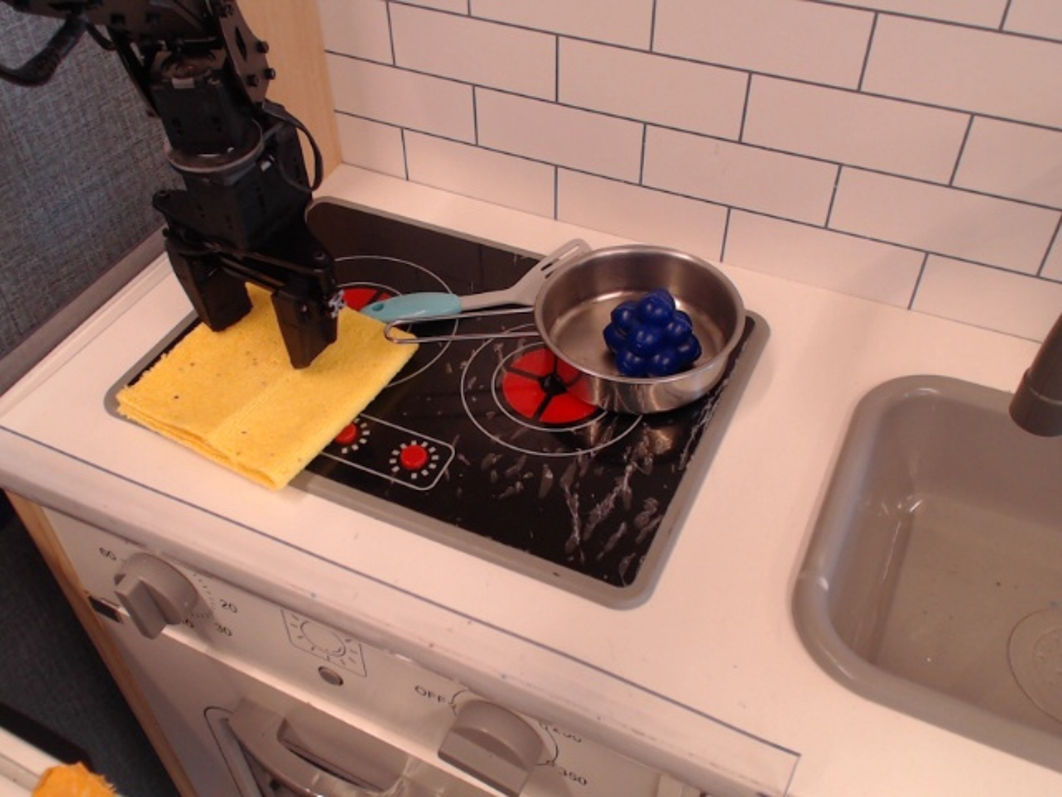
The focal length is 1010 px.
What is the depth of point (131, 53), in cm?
38.4
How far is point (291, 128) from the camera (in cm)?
43.7
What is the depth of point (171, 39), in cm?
37.2
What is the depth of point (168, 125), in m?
0.401
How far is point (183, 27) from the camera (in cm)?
35.8
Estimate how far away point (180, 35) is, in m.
0.368
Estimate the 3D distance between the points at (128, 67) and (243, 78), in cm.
4.2
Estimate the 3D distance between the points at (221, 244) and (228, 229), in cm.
1.0
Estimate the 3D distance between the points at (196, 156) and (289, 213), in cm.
5.5
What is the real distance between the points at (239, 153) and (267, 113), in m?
0.033
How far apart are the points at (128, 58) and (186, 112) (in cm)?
2.8
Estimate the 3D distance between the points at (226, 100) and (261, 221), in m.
0.062
